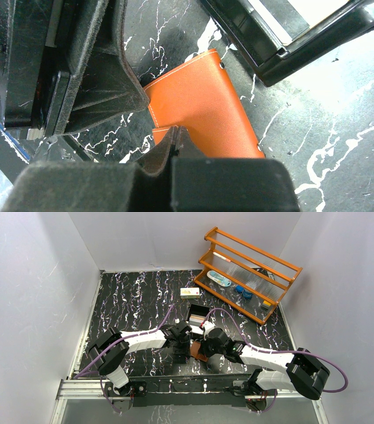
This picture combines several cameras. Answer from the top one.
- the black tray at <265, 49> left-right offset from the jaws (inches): 2.2 to the right
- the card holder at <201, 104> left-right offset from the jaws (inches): 0.8 to the right
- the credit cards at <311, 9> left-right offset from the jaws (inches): 3.5 to the right
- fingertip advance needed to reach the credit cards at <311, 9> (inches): 1.8
